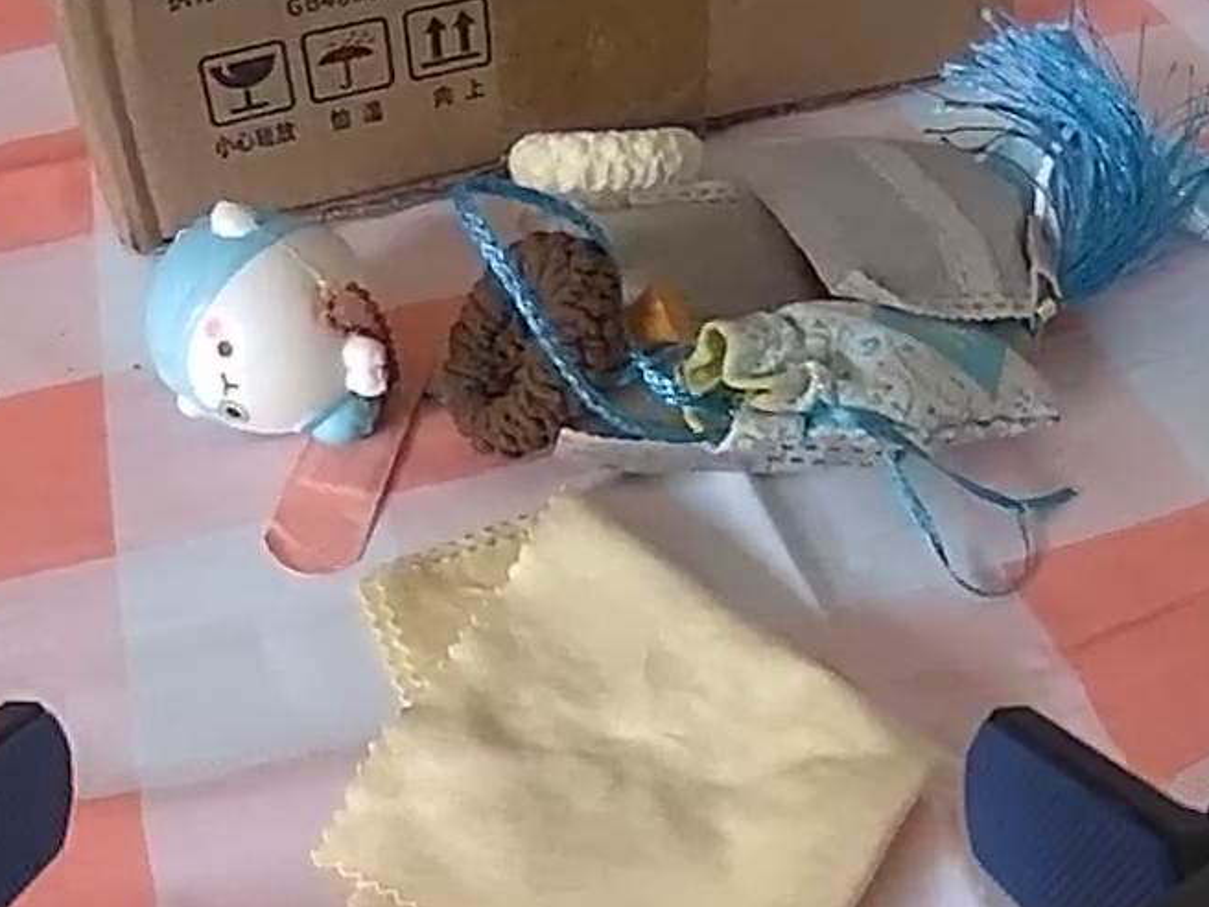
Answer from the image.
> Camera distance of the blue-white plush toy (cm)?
25.4 cm
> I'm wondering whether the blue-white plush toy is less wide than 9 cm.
Yep
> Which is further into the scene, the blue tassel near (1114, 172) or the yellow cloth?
The blue tassel
